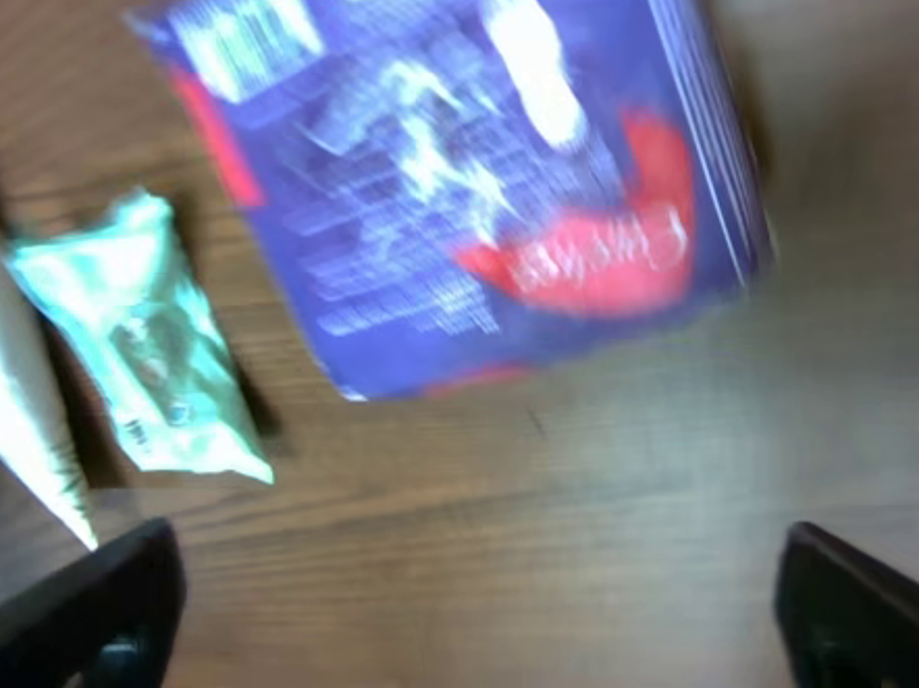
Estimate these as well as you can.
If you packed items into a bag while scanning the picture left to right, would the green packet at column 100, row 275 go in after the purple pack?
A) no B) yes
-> A)
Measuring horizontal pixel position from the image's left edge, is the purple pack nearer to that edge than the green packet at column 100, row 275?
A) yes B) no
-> B)
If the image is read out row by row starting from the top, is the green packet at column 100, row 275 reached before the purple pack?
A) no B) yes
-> A)
